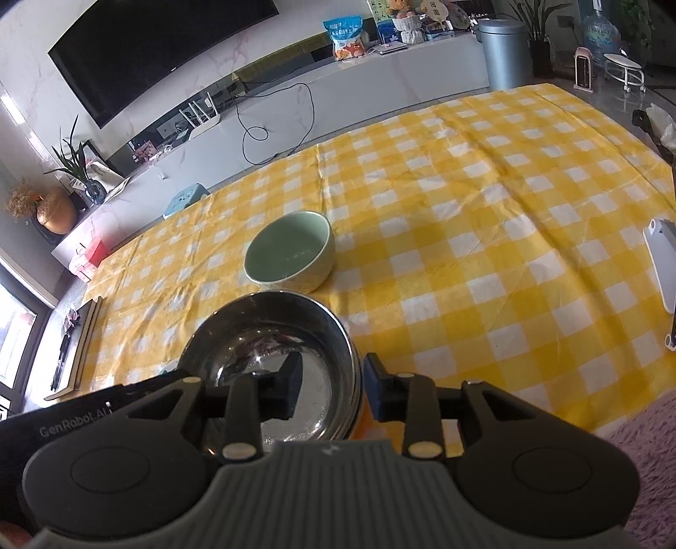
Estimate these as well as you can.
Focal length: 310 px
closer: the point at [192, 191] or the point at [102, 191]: The point at [192, 191].
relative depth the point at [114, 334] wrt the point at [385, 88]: -0.86 metres.
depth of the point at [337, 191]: 0.43 metres.
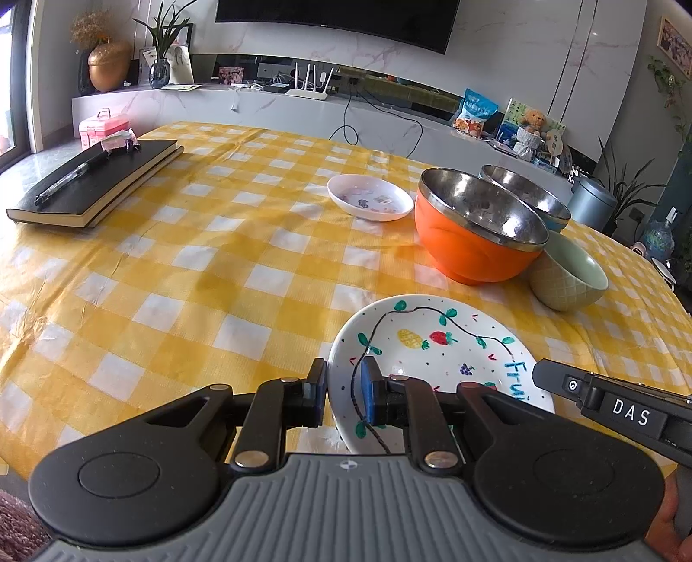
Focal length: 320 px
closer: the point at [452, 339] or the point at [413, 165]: The point at [452, 339].
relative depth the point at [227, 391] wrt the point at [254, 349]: -0.09 metres.
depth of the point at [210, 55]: 1.39 metres.
